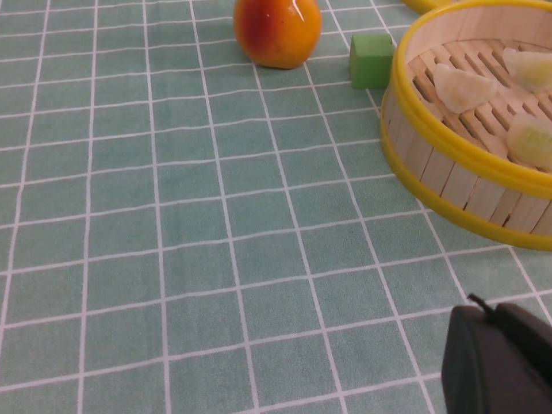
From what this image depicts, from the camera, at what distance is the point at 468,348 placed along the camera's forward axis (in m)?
0.099

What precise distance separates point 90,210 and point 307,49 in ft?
0.767

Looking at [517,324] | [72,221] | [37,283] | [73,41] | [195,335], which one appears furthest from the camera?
[73,41]

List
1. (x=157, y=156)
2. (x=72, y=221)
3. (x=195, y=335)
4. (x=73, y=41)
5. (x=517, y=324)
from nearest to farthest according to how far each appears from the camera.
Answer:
(x=517, y=324)
(x=195, y=335)
(x=72, y=221)
(x=157, y=156)
(x=73, y=41)

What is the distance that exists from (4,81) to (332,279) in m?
0.349

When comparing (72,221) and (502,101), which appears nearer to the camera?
(72,221)

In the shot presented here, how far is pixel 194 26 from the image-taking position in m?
0.536

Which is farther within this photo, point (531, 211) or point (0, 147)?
point (0, 147)

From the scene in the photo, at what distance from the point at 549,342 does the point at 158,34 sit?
1.650 ft

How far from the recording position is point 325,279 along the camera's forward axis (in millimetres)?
345

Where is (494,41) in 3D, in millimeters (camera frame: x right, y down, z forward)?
(201, -152, 479)

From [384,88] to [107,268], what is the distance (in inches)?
11.33

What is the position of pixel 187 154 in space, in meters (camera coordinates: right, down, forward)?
(-0.071, -0.042, 0.418)

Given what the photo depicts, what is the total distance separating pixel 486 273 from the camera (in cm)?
34.8

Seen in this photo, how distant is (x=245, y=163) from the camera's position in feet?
1.354

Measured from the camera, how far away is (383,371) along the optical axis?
0.304m

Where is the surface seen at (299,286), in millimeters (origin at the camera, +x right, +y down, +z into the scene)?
(16, 52, 341)

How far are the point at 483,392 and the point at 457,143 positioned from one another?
277 millimetres

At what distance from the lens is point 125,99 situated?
46.1 cm

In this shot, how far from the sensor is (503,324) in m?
0.103

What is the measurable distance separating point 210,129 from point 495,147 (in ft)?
0.741

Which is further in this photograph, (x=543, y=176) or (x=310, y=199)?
(x=310, y=199)

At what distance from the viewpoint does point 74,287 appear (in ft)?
1.114
